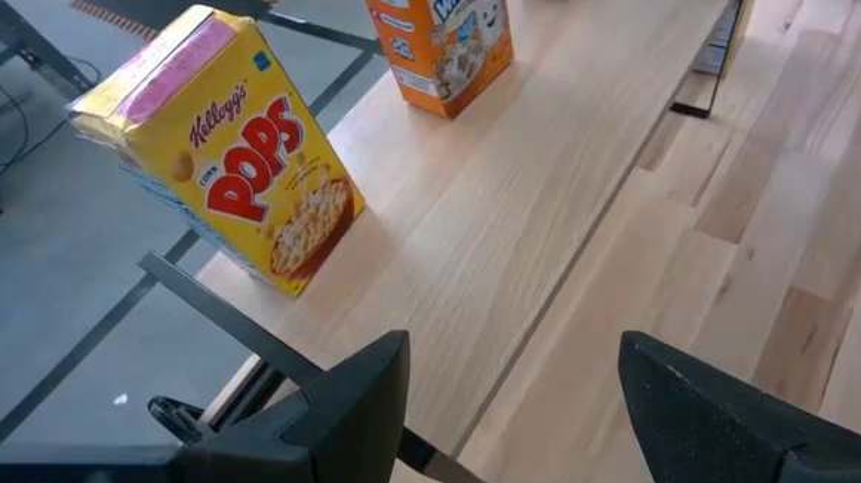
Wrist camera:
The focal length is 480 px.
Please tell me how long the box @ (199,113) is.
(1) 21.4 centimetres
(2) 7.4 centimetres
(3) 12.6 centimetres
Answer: (3)
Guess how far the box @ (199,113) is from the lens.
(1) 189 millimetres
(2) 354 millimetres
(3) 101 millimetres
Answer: (1)
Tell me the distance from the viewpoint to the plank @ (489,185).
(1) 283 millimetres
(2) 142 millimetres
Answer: (1)
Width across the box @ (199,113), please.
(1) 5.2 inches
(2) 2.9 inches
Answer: (2)
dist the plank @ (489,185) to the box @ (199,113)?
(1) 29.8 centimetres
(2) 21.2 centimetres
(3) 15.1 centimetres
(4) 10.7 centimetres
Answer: (3)
